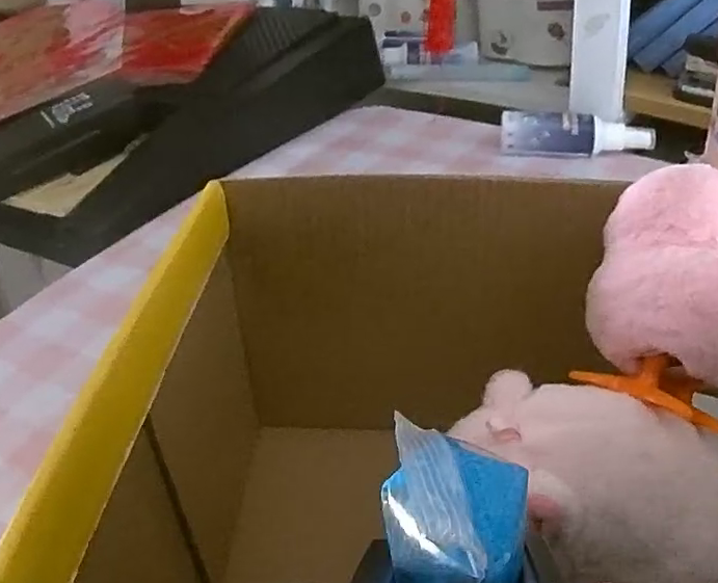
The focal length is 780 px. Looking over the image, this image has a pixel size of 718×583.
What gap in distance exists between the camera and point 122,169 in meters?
0.551

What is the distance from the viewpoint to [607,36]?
1.783 feet

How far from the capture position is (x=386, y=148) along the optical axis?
0.597 meters

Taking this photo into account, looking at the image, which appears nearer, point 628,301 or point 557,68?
point 628,301

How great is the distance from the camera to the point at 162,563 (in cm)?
21.2

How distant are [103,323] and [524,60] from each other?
51.4cm

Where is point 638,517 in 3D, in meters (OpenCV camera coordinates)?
(0.071, 0.058, 0.185)

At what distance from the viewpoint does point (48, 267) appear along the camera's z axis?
553 mm

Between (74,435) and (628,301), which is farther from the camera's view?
(628,301)

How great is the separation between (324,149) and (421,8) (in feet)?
0.865

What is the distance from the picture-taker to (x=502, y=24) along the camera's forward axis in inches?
29.38

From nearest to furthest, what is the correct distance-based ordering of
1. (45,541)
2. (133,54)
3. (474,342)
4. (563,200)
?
(45,541), (563,200), (474,342), (133,54)

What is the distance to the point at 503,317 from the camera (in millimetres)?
287

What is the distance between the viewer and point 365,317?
0.964 ft

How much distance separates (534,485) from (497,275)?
0.109 meters

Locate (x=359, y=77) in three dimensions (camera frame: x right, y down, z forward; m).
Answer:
(-0.003, -0.197, 0.699)

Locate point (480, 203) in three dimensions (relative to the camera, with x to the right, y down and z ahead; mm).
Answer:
(41, -31, 265)

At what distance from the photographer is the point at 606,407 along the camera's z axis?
0.657 feet

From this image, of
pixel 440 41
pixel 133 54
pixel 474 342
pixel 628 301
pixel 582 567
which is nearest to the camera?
pixel 582 567

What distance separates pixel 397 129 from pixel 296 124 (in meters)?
0.085

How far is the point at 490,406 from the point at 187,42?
58.9 cm

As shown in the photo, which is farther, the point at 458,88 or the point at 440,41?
the point at 458,88
